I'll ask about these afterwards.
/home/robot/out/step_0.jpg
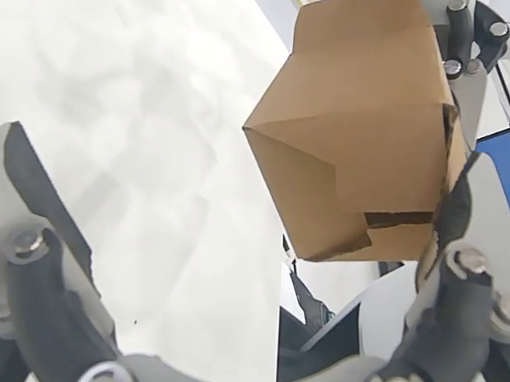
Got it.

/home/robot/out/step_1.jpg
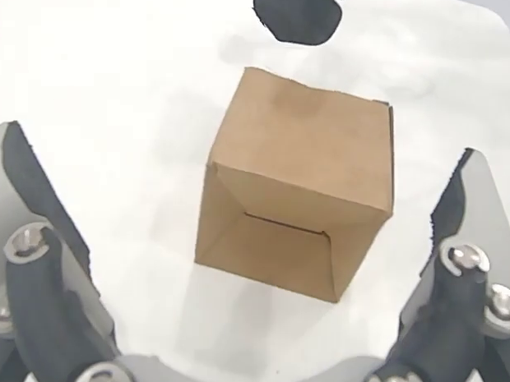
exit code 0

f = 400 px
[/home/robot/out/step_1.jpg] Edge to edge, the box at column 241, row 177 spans 7.8 cm.
